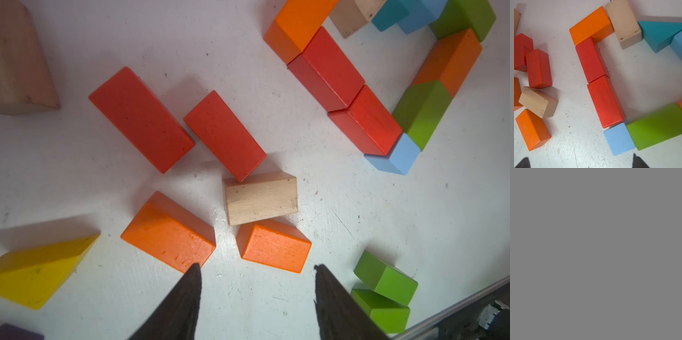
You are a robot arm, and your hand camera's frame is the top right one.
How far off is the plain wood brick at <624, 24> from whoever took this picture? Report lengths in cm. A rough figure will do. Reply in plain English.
The plain wood brick at <624, 24> sits 19 cm from the camera.

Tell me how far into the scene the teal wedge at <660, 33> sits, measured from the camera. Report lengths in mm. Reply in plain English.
The estimated depth of the teal wedge at <660, 33> from the camera is 171 mm.

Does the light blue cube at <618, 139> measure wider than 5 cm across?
No.

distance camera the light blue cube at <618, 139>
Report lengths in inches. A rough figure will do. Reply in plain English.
The range from the camera to the light blue cube at <618, 139> is 7 in.

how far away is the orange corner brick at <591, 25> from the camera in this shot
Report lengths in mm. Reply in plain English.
The camera is separated from the orange corner brick at <591, 25> by 207 mm.

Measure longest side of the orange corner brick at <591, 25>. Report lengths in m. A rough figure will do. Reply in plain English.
Tip to tip, the orange corner brick at <591, 25> measures about 0.06 m.

